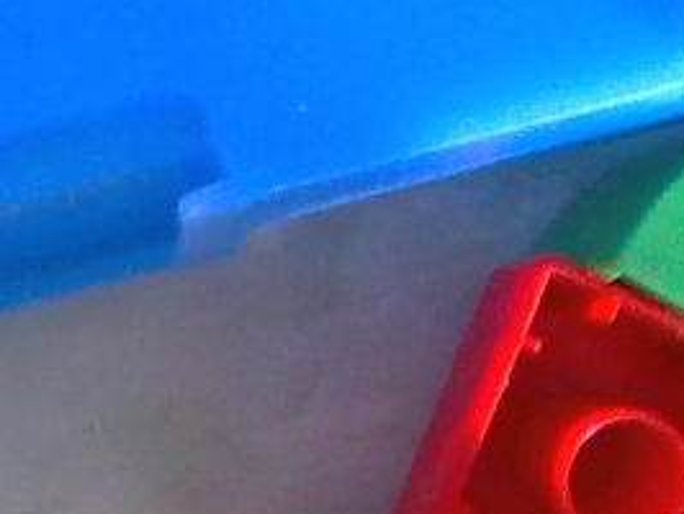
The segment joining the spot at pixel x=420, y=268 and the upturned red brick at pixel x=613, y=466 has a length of 3.1 cm.
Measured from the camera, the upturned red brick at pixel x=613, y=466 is 9.4 cm away.
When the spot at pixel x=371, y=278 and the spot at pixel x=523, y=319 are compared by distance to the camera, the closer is the spot at pixel x=523, y=319.
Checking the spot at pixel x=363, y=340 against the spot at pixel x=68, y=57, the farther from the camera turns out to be the spot at pixel x=363, y=340.
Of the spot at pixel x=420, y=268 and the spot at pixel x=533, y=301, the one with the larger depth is the spot at pixel x=420, y=268.
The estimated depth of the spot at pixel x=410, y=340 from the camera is 11.1 cm.
